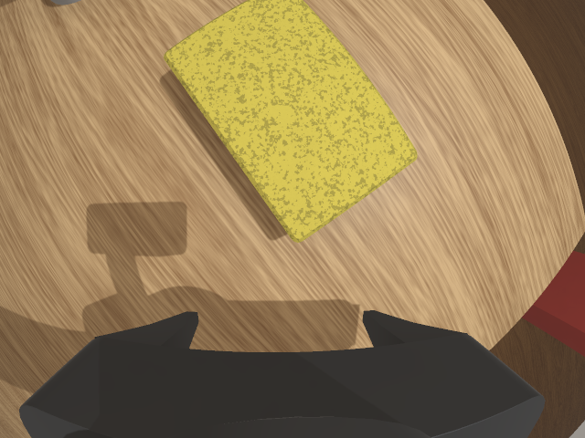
* **3D distance between the sponge at column 292, row 110 and the spot at pixel column 52, row 357 (millimetres):** 258
* **the sponge at column 292, row 110 camera distance (millimetres):** 116
* **the spot at pixel column 31, row 325 camera distance (millimetres):** 152
* **nearer the camera, the spot at pixel column 232, row 29 or the spot at pixel column 141, row 303:** spot at pixel column 232, row 29
* **distance from camera to the spot at pixel column 122, row 201 (millimetres):** 147
* **the spot at pixel column 52, row 357 camera range (millimetres):** 157
